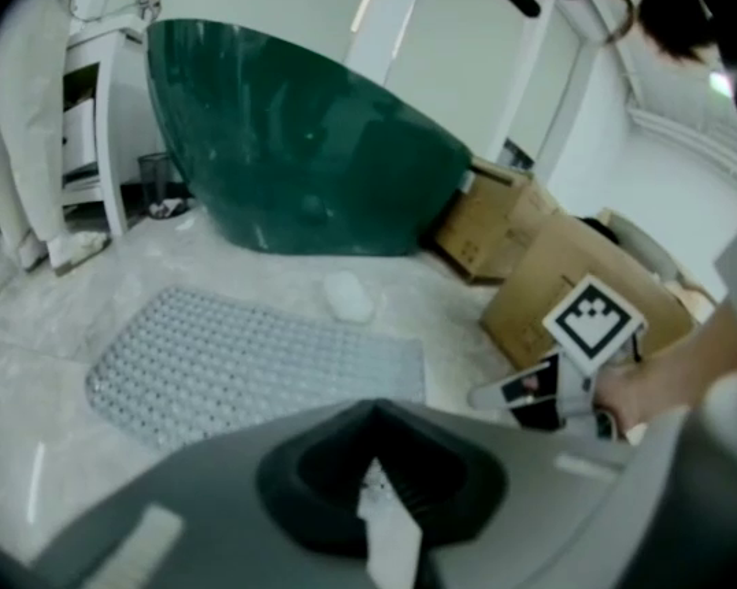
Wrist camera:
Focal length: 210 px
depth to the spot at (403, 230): 783 millimetres
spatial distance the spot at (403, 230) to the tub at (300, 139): 492 millimetres
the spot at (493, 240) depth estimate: 747 millimetres
